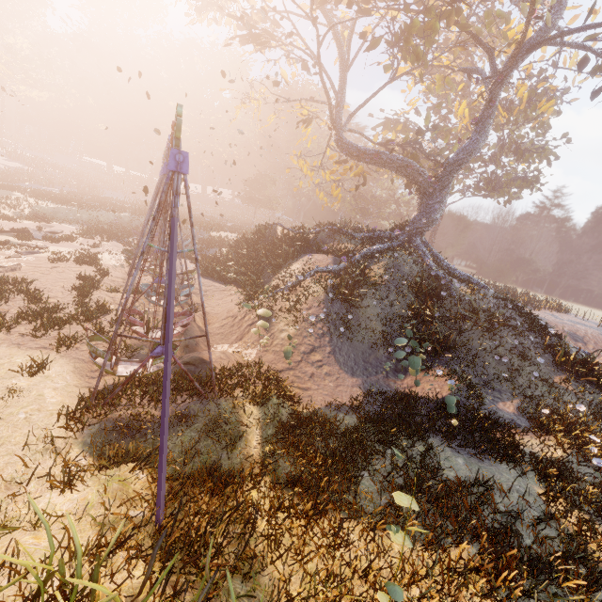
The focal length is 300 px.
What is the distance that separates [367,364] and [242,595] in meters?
9.83

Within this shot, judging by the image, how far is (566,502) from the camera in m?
7.18

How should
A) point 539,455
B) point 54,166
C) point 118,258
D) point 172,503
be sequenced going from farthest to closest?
point 54,166 → point 118,258 → point 539,455 → point 172,503

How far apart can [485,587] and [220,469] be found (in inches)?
203

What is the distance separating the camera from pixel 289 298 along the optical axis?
15711 millimetres

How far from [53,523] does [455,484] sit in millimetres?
7911

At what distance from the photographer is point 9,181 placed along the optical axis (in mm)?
38531

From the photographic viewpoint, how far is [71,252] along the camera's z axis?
63.2ft

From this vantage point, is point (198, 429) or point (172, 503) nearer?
point (172, 503)

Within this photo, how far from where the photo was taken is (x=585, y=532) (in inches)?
255

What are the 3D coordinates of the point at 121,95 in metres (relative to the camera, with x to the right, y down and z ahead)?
(-36.07, -41.37, 60.59)

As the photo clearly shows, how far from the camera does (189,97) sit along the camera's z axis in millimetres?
77000

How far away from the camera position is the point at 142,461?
5832mm

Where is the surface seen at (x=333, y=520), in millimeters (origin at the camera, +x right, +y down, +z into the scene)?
(654, 4429, 6070)

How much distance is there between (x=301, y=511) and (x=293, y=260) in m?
14.5

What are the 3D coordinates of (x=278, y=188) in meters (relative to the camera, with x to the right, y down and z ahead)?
(-4.88, -24.83, 66.50)

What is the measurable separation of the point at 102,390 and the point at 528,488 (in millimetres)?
11220

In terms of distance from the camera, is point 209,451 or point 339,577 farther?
point 209,451

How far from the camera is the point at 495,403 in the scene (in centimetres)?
1148

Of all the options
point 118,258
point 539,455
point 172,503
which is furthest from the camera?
point 118,258

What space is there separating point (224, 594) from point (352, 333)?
1063 centimetres

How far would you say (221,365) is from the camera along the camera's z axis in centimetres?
1077

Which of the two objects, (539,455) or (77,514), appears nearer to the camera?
(77,514)
